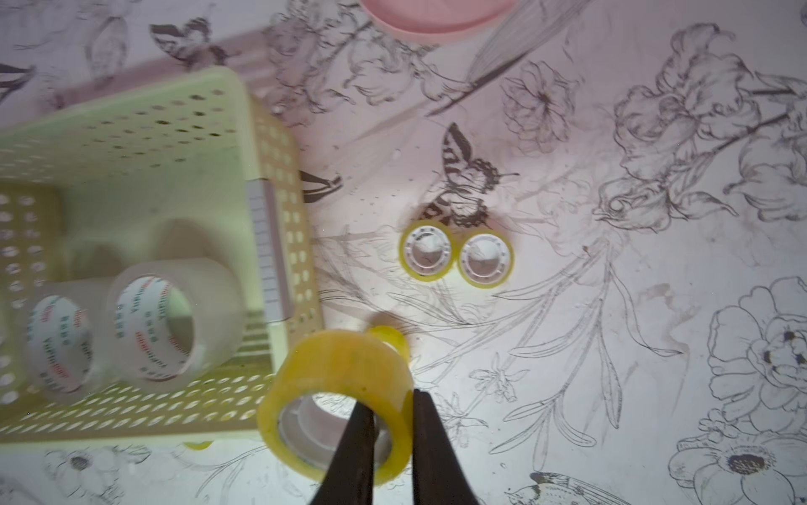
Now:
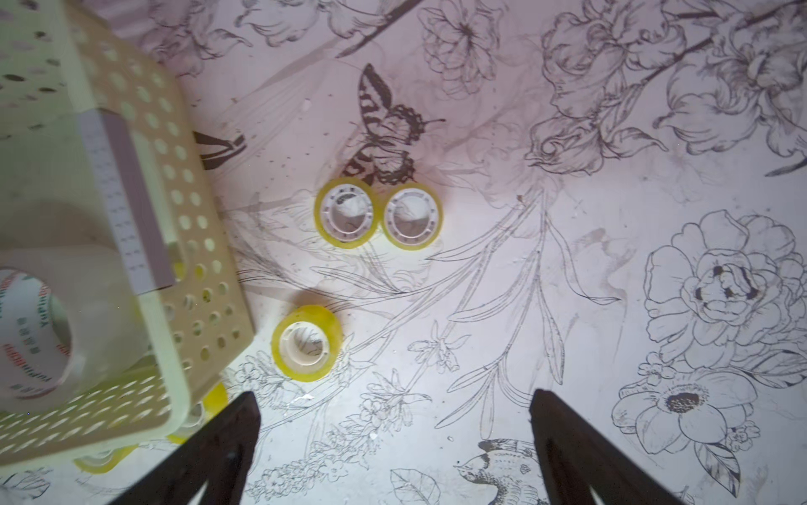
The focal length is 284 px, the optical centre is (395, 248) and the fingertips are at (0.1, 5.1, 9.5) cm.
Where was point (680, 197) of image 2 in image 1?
[749, 261]
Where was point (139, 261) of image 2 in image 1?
[274, 297]
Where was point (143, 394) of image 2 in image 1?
[241, 393]
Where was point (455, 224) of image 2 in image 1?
[521, 267]
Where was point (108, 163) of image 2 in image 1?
[263, 219]
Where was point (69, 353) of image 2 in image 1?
[186, 349]
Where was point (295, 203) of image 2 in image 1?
[378, 236]
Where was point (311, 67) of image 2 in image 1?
[403, 123]
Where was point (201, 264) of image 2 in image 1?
[300, 293]
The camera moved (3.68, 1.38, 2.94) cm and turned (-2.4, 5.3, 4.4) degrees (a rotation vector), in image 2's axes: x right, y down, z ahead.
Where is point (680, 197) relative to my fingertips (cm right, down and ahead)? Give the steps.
In image 1: (749, 261)
Lens distortion: small, but non-square pixels can throw off triangulation
Depth ≈ 19.5 cm
Right of the camera ≈ 19.6 cm
Down from the camera ≈ -3.2 cm
From the fingertips = (right, down, depth) - fingertips = (19.6, -3.2, 19.5) - (0.1, 5.1, 9.5) = (19.5, -8.3, 10.0) cm
Would the fingertips close on that exact spot? no
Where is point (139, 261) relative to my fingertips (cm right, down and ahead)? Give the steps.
In image 1: (274, 297)
Lens distortion: small
Without the rotation = (274, 297) rotated by (2.4, -5.3, -4.4) degrees = (247, 297)
Shift in x = 247 - 139 = 108 px
Pixels from centre = 247 - 395 = -148 px
Depth = (focal length * move right - pixels from centre * move ahead) / shift = (284 * 3.68 - (-148) * 2.94) / 108 = (1045.12 - (-435.12)) / 108 = 1480.24 / 108 = 13.7 cm
Right of the camera = (x - centre x) * depth / focal length = (139 - 395) * 13.7 / 284 = -12.3 cm
Down from the camera = (y - centre y) * depth / focal length = (261 - 248) * 13.7 / 284 = 0.6 cm
From the fingertips = (right, down, depth) - fingertips = (-12.3, 0.6, 13.7) - (0.1, 5.1, 9.5) = (-12.4, -4.5, 4.2) cm
Would the fingertips close on that exact spot? no
